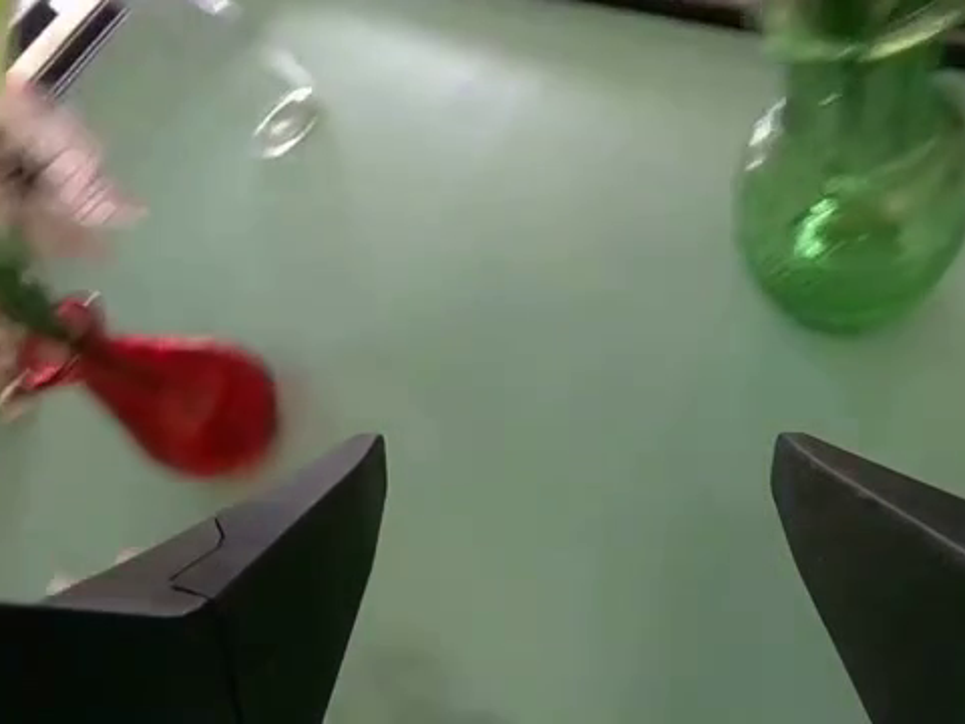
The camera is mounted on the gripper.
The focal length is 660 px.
Input: Is it an upward or downward move in the gripper's image to point at the green vase located at <855, 198>?
Output: up
Input: lateral offset of the red vase located at <181, 385> from the gripper fingers in inches? Roughly is fine. Use signs: + is right.
Output: -7
Input: Compared with the jaws, is the green vase located at <855, 198> on the left or the right?
Output: right
Input: How far forward is the green vase located at <855, 198>, measured from the fingertips along where the gripper points in inches? Roughly is fine.
Output: 4
Input: Along the gripper's axis, how far is the red vase located at <181, 385> ahead of the jaws in inches? Roughly is fine.
Output: 7
